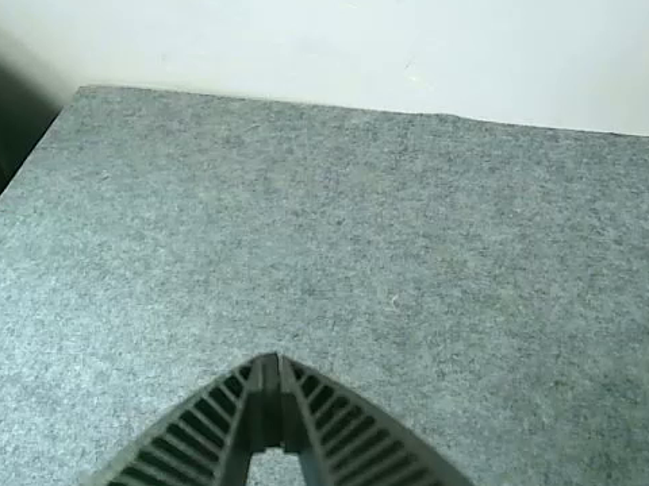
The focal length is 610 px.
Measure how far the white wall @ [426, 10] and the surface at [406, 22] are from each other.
approximately 1.9 cm
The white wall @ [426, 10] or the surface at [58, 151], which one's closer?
the white wall @ [426, 10]
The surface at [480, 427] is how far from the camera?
approximately 37.6 cm
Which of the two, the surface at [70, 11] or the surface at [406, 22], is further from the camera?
the surface at [70, 11]
